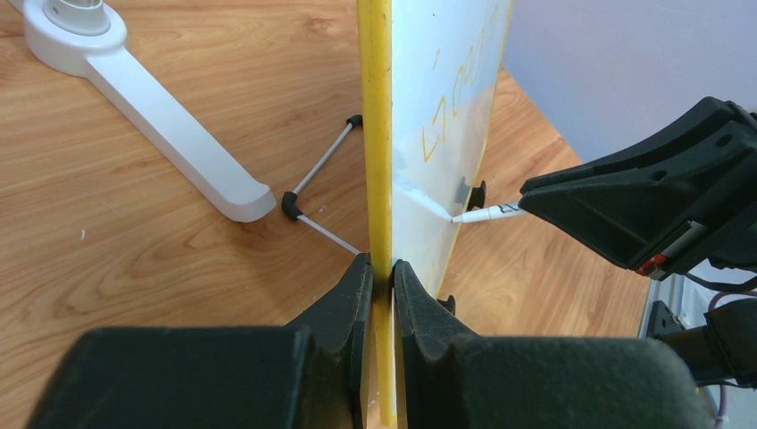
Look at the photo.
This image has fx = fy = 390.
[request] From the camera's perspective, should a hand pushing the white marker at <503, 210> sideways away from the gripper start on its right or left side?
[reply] Left
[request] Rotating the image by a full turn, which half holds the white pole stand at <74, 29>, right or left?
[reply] Left
